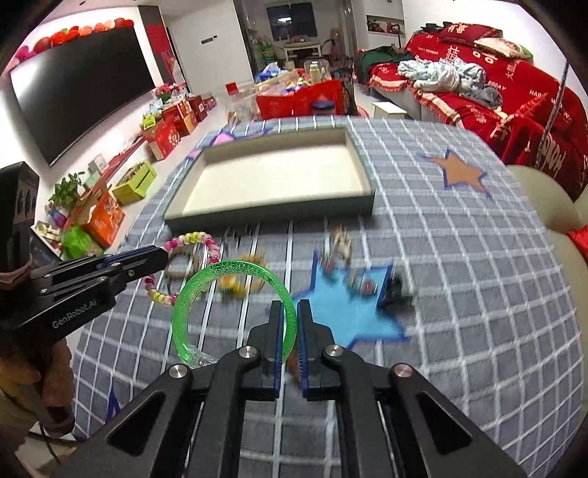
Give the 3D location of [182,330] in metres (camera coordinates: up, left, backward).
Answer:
(-0.049, 0.065, -0.124)

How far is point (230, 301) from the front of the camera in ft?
0.756

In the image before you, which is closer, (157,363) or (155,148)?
(157,363)

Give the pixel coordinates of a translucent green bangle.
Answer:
(191, 294)

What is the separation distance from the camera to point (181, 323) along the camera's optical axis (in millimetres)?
125

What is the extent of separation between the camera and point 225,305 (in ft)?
0.749

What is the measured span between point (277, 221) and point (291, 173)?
10.6cm

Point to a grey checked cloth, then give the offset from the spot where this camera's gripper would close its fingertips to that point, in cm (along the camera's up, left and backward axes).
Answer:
(459,257), offset (2.9, -20.1, -8.0)

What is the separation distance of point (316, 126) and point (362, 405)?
1.747 feet

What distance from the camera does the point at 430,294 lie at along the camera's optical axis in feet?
0.637

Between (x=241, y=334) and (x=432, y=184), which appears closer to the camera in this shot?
(x=241, y=334)

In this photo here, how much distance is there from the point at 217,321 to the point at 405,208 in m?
0.268

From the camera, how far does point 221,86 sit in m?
3.641

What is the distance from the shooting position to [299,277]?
0.235m

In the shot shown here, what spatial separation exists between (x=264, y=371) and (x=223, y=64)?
5135mm

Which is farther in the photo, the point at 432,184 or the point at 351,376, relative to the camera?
the point at 432,184

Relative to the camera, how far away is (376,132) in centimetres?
41.0

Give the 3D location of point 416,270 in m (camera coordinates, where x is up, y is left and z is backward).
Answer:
(-0.020, -0.137, -0.214)

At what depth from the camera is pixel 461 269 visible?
201 millimetres
